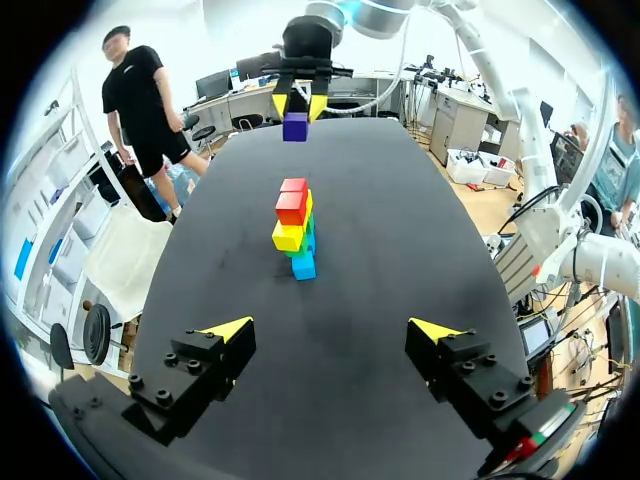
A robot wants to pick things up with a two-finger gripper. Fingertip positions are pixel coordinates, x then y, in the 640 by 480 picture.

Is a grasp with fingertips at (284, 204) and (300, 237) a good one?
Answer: No

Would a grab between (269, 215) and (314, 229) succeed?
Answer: Yes

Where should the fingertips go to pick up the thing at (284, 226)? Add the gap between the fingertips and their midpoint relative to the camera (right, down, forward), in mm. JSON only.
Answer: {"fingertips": [[272, 217], [313, 215]], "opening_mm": 57, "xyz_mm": [-49, -37, 275]}

